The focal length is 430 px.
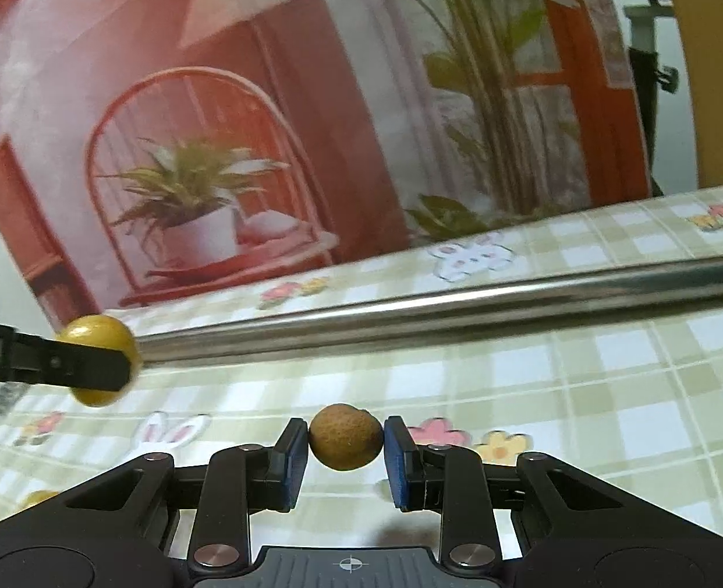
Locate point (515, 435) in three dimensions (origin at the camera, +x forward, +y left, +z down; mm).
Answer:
(203, -79, 71)

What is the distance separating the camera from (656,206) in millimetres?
366

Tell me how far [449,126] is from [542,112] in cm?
13.6

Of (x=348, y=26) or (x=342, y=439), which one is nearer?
(x=342, y=439)

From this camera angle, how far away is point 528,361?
246 mm

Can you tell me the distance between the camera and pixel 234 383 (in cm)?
33.3

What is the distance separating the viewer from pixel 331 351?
0.330m

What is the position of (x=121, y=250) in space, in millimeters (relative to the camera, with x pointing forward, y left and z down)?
(737, 456, -90)

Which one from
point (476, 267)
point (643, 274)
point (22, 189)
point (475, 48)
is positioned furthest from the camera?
point (22, 189)

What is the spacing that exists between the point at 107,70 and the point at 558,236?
0.705 metres

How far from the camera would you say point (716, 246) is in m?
0.270

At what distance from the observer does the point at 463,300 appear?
281mm

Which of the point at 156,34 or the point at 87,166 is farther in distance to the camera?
the point at 87,166

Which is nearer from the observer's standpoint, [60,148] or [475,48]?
[475,48]

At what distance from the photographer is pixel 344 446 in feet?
0.411

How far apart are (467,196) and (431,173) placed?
6.4 centimetres

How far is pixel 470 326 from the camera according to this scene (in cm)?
29.5

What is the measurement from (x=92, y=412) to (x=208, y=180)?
0.417 meters

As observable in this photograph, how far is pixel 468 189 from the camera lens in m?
0.615

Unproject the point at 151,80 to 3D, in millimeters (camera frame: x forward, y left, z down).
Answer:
(571, 327, -345)

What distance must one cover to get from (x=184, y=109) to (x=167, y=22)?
0.491 ft

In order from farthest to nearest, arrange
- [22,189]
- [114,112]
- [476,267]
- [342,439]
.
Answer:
[22,189] → [114,112] → [476,267] → [342,439]

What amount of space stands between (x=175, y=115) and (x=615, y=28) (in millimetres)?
671
